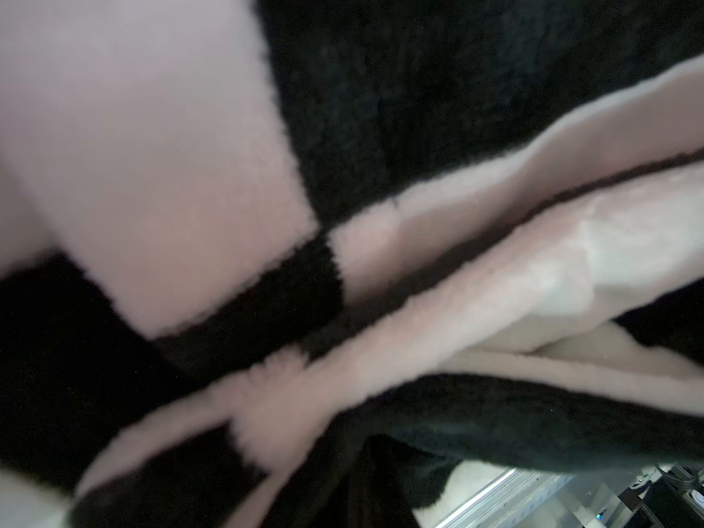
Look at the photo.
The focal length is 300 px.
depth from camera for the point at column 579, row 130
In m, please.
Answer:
0.065 meters.
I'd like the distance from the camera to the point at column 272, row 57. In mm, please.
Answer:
46 millimeters from the camera.
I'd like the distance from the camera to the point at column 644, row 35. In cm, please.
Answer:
Looks like 5.9 centimeters.
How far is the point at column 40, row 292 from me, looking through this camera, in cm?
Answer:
I'd estimate 5.0 centimeters.
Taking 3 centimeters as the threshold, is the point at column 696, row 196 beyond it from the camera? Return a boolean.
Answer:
True
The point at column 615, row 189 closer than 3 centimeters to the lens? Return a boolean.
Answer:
False
